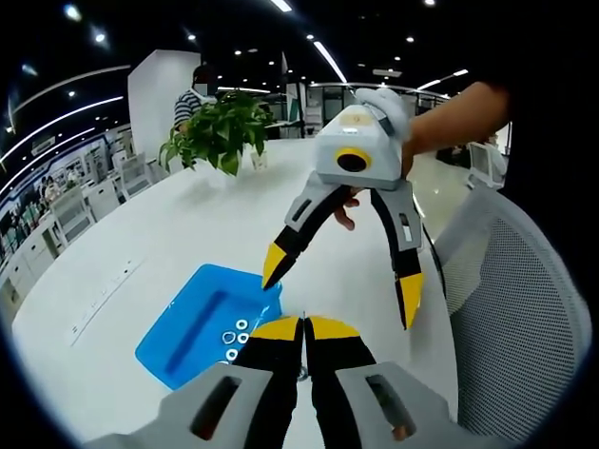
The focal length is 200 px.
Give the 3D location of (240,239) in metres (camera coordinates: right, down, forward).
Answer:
(-0.121, 0.030, 0.397)

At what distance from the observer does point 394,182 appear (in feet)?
0.50

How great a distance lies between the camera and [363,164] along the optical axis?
0.14 meters

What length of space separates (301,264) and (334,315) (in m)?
0.11

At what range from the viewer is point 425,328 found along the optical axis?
195 mm

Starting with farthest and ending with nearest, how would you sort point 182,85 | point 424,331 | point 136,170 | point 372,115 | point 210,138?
point 182,85 > point 136,170 > point 210,138 > point 424,331 > point 372,115

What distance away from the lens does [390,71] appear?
153.09 inches

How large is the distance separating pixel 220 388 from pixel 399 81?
6.58 metres

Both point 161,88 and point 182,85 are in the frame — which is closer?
point 161,88

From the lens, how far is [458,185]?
9.335 feet

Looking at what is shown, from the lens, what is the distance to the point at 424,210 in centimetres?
215.6

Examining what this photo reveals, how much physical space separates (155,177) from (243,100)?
8.202 feet

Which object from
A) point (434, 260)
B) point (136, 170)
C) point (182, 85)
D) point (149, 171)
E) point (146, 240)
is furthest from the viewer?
point (182, 85)

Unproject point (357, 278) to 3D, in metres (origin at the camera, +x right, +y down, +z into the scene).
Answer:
(0.088, 0.081, 0.288)

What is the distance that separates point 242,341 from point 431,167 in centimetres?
486.1

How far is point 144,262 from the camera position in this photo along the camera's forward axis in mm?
339

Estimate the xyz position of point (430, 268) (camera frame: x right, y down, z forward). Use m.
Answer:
(0.221, 0.074, 0.283)

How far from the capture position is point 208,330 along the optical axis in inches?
8.50

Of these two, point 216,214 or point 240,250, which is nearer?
point 240,250

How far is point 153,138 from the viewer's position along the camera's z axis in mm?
2349

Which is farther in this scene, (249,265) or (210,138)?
(210,138)

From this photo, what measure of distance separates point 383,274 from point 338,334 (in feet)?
0.78

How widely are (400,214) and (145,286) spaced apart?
0.41 metres
